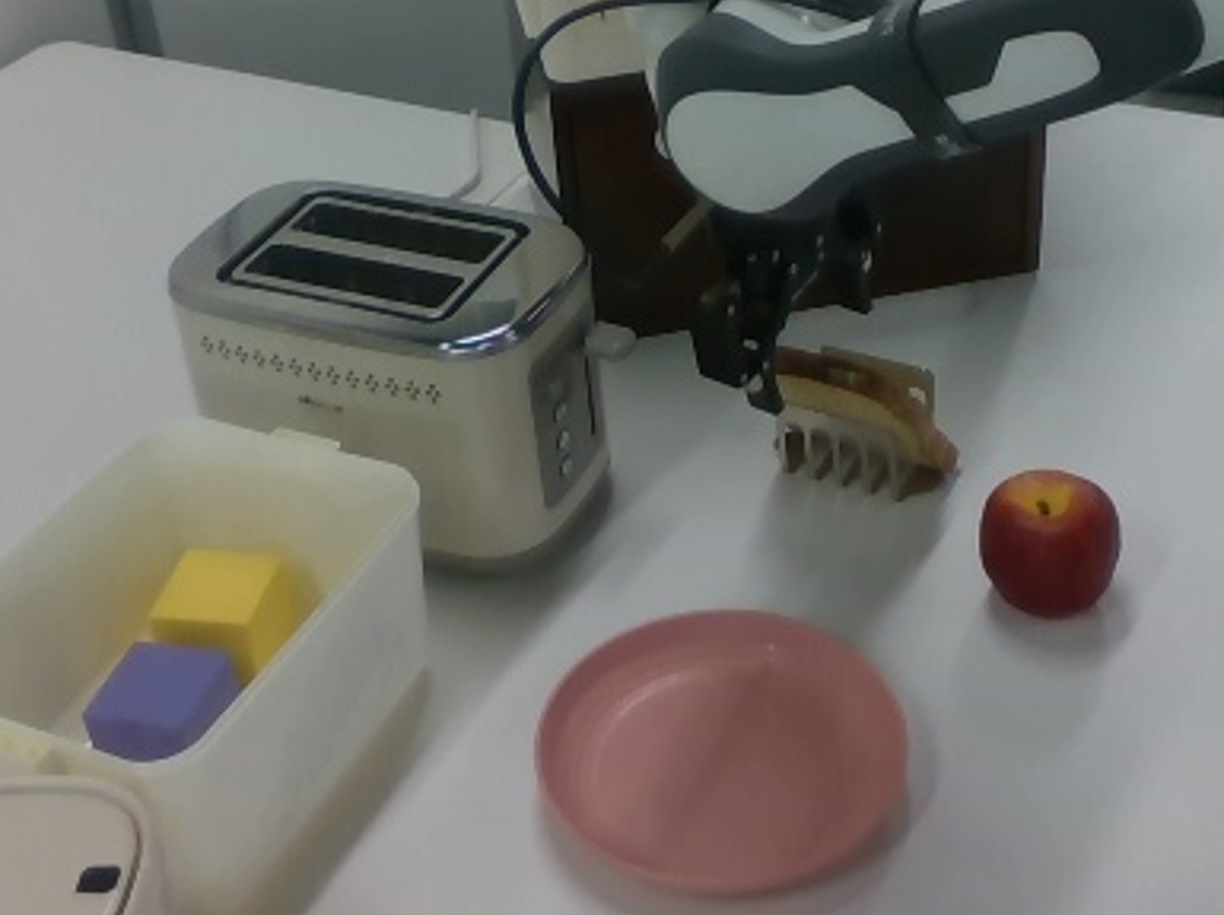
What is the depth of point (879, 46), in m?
0.783
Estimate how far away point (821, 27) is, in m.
0.838
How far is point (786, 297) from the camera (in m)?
1.070
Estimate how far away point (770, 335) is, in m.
1.071
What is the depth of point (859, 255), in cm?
112.2
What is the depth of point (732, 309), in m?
1.041
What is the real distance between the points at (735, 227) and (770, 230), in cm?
1.9
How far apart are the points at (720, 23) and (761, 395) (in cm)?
30.6
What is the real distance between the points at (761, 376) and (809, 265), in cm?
6.8
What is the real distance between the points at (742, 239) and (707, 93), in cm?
21.2
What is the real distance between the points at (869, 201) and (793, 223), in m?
0.102
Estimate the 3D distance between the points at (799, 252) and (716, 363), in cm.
7.7
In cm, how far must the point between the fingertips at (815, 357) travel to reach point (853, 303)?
4.4
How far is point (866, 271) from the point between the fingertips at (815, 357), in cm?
5.8
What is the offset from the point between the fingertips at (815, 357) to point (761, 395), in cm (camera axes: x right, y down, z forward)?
-3.5, 2.0, -4.3
